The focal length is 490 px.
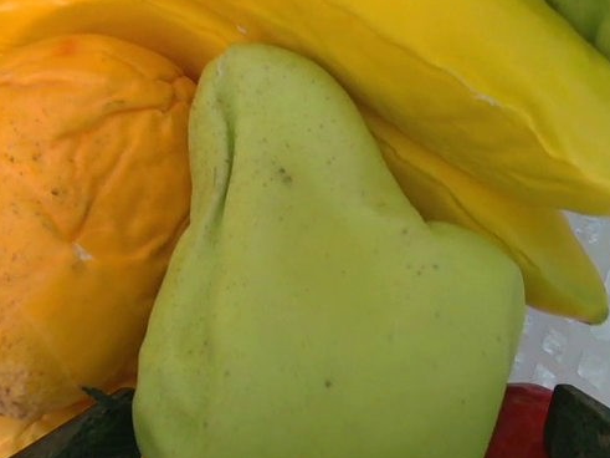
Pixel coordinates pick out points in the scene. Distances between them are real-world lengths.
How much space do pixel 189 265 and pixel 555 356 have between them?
5.38 inches

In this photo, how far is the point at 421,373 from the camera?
0.073 meters

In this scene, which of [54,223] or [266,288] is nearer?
[266,288]

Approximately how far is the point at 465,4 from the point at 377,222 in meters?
0.036

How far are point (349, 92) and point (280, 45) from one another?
0.60 inches

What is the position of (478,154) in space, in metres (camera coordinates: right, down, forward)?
(0.030, -0.013, 0.083)

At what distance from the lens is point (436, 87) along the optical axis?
78 mm

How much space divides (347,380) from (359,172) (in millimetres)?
33

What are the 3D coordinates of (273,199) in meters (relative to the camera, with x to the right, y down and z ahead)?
(-0.005, -0.005, 0.078)

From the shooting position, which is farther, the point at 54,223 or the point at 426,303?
the point at 54,223

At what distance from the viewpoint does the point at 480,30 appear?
0.073m

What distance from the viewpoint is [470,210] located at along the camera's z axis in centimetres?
9.2

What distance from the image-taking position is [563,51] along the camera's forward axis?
0.238 feet

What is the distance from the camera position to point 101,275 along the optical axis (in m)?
0.097

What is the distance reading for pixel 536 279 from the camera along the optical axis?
0.095 m

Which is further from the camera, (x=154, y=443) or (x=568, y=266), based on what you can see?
(x=568, y=266)

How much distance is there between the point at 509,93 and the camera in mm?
73

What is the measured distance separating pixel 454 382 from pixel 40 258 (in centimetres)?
7.9

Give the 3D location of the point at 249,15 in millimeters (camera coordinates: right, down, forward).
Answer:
(-10, -38, 89)

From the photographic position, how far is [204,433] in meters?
0.072

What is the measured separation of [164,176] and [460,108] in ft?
0.197
